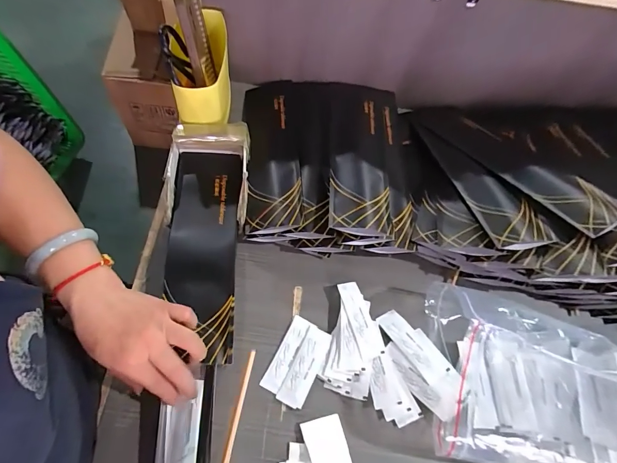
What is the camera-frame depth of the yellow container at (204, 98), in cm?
49.9
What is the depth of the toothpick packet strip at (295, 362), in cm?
42.5
